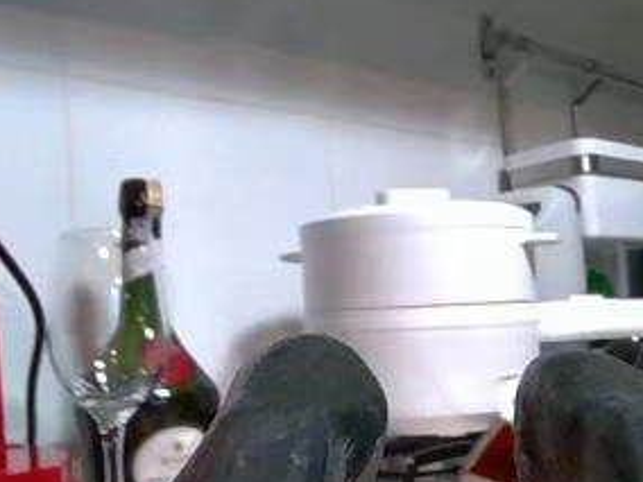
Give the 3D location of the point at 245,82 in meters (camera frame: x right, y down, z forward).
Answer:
(-0.070, -0.148, 0.875)

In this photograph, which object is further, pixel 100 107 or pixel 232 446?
pixel 100 107

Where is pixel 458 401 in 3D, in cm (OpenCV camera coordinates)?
(10.2, 12.0, 67.3)

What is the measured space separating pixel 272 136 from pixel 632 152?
1.542 feet

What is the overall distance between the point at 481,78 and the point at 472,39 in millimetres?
47

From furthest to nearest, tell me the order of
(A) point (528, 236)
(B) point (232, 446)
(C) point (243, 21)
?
(C) point (243, 21)
(A) point (528, 236)
(B) point (232, 446)

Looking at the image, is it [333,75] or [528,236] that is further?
[333,75]

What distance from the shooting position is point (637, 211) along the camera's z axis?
43.02 inches

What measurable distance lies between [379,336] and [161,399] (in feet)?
0.546

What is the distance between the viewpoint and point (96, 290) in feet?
2.192

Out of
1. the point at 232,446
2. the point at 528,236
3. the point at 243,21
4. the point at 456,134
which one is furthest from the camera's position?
the point at 456,134

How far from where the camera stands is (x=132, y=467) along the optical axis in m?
0.611

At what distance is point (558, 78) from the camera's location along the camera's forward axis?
1.219m

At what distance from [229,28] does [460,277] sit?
347 millimetres

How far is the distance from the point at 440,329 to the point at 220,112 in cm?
31.1

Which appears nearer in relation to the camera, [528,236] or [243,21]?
[528,236]

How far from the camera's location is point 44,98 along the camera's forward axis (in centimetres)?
73.4

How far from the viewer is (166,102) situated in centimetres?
81.5

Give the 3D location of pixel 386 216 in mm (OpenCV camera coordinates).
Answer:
(49, -18, 691)

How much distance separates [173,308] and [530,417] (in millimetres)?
708

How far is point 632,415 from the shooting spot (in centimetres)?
7.6

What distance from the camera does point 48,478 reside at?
0.470m

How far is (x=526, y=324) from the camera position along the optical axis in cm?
71.7
